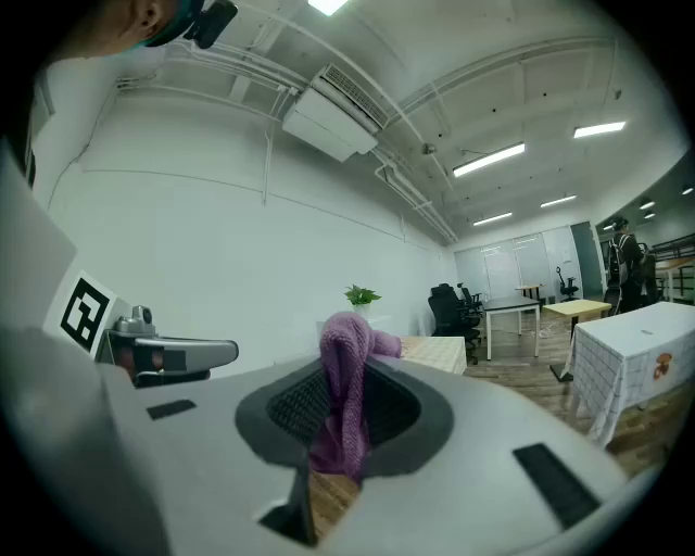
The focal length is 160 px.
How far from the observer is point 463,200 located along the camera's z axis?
3974 mm

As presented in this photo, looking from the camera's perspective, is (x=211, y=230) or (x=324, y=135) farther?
(x=324, y=135)

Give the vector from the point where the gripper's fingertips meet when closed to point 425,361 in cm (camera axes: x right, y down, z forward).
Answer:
(44.5, 42.5, 69.7)

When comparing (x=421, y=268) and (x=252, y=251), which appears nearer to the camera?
(x=252, y=251)

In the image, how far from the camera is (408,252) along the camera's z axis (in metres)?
3.100

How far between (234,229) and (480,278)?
6.191m

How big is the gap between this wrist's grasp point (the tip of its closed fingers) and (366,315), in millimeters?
846

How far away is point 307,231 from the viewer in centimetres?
154.9

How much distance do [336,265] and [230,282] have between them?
1016mm

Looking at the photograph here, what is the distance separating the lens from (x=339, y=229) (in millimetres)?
1860

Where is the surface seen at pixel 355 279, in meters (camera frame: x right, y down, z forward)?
(0.106, 0.049, 1.911)

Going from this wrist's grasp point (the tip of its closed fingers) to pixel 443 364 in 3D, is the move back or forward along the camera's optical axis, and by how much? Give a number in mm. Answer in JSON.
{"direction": "forward", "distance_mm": 605}

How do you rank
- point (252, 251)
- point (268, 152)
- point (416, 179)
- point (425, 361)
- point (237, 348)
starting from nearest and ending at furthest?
1. point (237, 348)
2. point (425, 361)
3. point (252, 251)
4. point (268, 152)
5. point (416, 179)

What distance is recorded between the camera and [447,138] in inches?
83.65

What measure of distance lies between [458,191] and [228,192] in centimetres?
498.0

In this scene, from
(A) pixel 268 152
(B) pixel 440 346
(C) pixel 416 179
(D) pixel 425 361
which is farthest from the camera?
(C) pixel 416 179

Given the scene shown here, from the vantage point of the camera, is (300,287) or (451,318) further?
(451,318)

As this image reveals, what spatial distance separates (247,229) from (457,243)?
6.166 metres

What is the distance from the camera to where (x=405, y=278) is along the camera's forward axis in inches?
110.64

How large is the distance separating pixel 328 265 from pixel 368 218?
1.103 m

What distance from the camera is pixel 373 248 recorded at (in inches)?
89.05

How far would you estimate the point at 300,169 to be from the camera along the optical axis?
5.215ft

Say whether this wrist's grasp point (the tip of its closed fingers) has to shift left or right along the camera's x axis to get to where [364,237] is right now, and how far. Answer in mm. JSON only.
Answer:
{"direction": "right", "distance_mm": 246}

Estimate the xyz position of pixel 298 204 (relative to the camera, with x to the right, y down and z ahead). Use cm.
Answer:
(-47.9, -70.0, 151.4)

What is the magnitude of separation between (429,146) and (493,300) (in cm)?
266.2

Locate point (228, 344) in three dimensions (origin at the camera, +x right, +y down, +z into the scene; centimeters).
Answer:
(-12.4, 7.3, 14.4)

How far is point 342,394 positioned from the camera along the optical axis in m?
0.086
